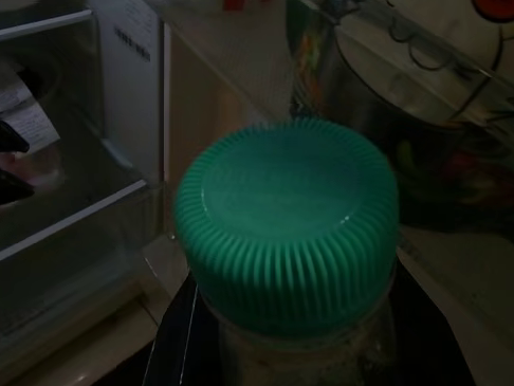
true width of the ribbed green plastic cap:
0.031 m
